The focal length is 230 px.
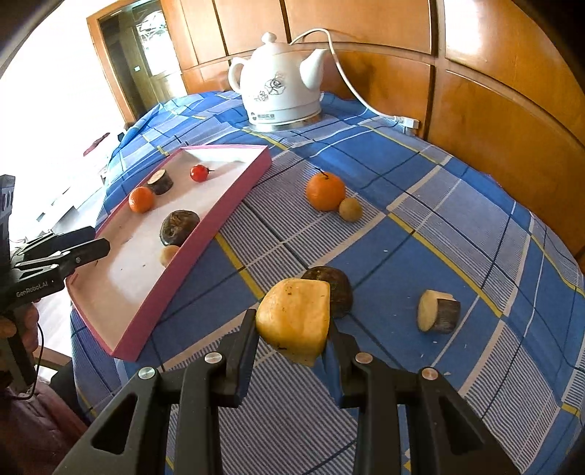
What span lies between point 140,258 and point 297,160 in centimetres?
24.4

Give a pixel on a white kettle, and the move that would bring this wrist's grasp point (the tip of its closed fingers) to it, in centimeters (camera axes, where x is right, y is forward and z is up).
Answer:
(279, 95), offset (-1.5, 18.2, 30.7)

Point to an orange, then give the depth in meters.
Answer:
[325,191], 0.215 meters

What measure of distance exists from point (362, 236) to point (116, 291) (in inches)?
11.17

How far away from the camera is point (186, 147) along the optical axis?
33.5cm

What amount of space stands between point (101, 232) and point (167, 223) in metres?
0.15

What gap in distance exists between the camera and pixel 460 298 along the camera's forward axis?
0.520 feet

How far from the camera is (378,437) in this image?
4.1 centimetres

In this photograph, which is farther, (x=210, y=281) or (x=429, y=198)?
(x=429, y=198)

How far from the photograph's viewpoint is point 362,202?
9.30 inches

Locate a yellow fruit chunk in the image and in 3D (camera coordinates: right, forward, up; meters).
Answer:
[294,320], at (0.003, 0.100, -0.030)

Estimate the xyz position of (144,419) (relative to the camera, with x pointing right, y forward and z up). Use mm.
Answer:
(-42, 43, -48)

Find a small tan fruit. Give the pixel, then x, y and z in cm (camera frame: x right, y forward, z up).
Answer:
(350, 209), at (6.2, 21.1, 4.5)

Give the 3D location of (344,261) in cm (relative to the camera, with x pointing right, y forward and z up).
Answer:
(5.1, 19.9, -0.5)

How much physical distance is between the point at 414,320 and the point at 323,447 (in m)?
0.12

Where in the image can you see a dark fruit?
[335, 288]

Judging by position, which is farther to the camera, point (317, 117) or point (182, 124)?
point (182, 124)

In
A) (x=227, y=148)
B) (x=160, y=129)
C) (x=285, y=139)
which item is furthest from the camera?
(x=160, y=129)

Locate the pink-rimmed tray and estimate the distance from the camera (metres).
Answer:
(205, 234), 0.215 metres

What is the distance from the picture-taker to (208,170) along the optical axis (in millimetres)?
298

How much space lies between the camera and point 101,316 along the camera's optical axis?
19.0 centimetres

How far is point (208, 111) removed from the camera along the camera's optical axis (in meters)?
0.57

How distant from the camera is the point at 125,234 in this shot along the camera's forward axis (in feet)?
0.87
